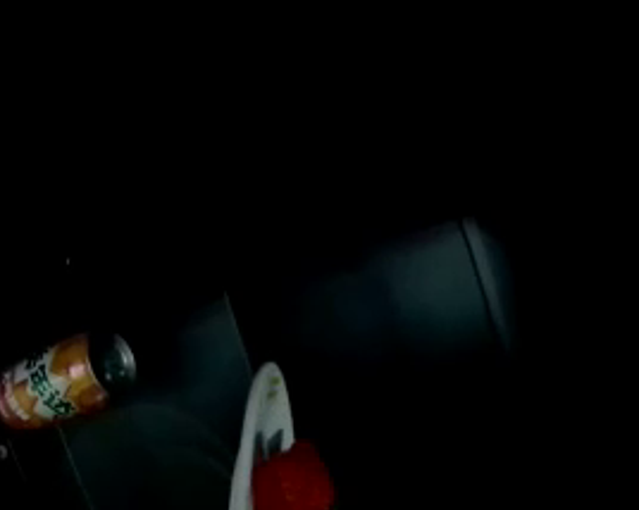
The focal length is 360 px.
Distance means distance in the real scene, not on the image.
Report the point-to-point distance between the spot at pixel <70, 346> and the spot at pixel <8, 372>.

Approx. 73 mm.

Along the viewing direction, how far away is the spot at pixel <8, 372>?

Approx. 211 mm.

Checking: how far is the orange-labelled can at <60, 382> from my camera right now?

Approx. 205 mm.

